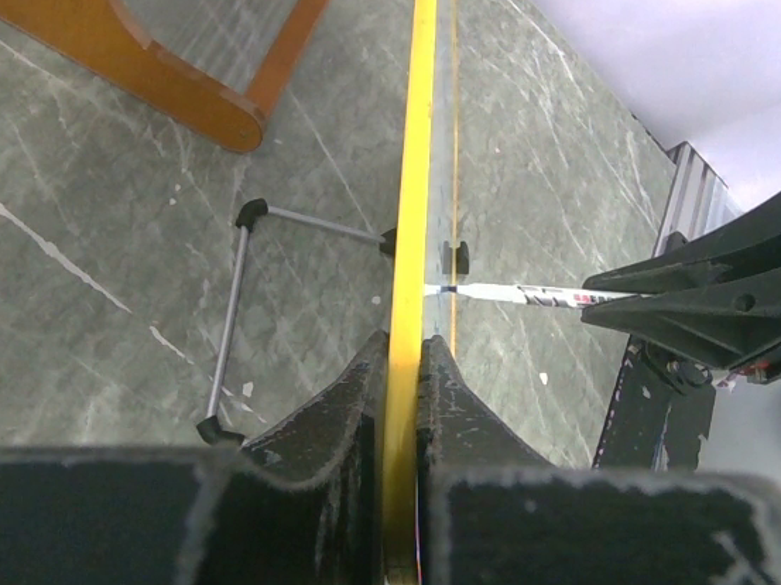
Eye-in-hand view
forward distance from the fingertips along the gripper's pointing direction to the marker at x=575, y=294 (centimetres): 11.0
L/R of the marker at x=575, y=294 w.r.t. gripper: right
